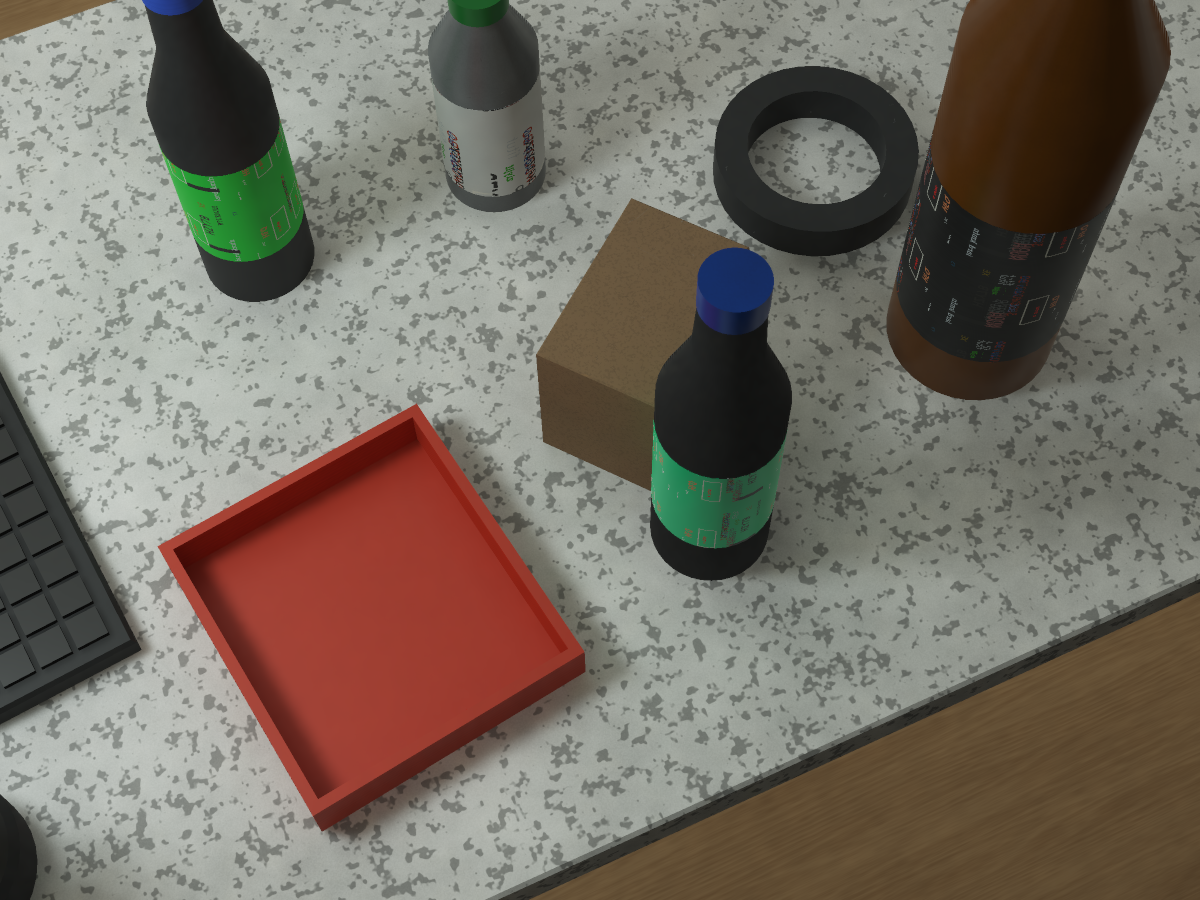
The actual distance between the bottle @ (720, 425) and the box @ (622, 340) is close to 108 millimeters.
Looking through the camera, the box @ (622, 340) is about 857 millimeters away.
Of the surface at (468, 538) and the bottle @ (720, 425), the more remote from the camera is the surface at (468, 538).
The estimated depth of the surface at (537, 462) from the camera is 931 millimeters.
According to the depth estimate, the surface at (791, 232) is 970 millimeters from the camera.
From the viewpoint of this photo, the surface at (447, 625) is 888 millimeters away.
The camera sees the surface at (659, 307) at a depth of 865 millimeters.
